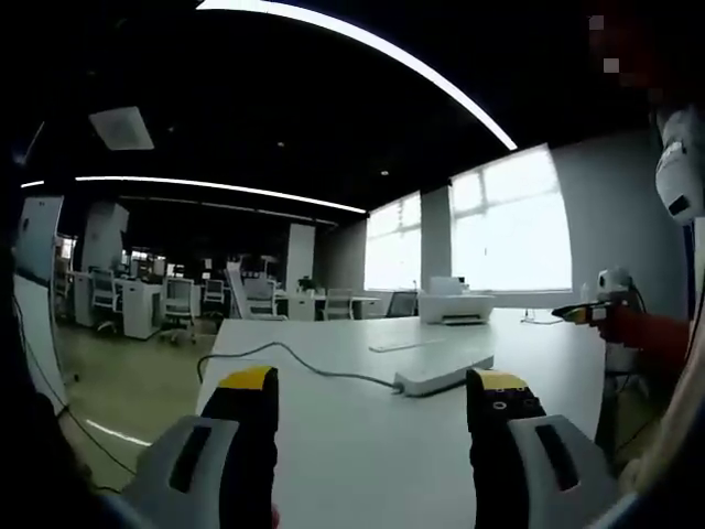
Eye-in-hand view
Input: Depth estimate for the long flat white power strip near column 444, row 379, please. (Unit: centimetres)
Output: around 35.0 cm
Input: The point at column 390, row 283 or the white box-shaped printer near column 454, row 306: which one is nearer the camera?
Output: the white box-shaped printer near column 454, row 306
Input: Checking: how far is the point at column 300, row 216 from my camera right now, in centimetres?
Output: around 557.4 cm
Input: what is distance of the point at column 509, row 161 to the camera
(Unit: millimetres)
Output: around 2513 mm
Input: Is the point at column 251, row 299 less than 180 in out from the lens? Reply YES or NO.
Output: YES
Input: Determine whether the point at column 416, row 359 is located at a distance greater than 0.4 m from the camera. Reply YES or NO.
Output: YES
